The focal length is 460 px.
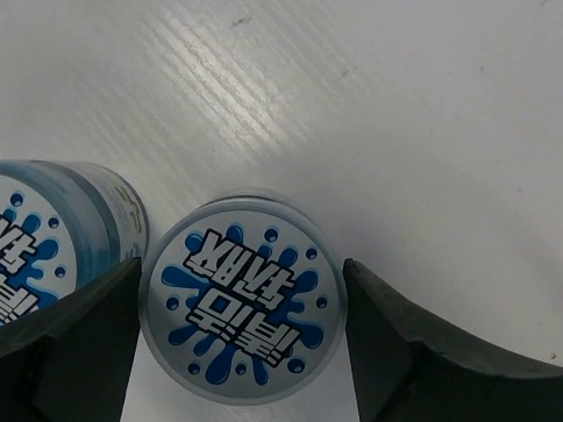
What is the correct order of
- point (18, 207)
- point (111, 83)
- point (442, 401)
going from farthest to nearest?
point (111, 83) > point (18, 207) > point (442, 401)

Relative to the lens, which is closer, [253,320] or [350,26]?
[253,320]

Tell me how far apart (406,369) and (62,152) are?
0.177 metres

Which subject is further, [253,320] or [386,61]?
[386,61]

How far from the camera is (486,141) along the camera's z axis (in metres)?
0.203

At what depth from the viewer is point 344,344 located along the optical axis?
0.684 ft

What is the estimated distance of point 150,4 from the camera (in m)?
0.194

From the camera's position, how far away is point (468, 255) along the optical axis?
208mm

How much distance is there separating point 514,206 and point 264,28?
0.443 feet

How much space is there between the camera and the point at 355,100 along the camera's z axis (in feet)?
0.657

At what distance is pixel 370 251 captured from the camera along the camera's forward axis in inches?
8.14

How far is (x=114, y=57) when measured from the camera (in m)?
0.196

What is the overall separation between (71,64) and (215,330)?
0.451 feet

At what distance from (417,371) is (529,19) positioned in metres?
0.184

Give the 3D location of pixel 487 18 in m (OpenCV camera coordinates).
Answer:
(0.088, -0.083, 0.198)

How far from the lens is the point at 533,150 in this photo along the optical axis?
0.204 meters

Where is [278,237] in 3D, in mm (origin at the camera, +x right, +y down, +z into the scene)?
(-1, 8, 133)

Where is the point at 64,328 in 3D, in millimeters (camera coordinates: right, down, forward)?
(-42, 23, 86)

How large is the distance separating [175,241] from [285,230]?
0.033 m

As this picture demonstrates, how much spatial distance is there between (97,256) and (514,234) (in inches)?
6.90

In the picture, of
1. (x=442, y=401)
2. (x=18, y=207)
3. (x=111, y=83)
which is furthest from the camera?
(x=111, y=83)

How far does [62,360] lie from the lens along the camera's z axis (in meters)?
0.084

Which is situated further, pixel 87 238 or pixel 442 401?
pixel 87 238
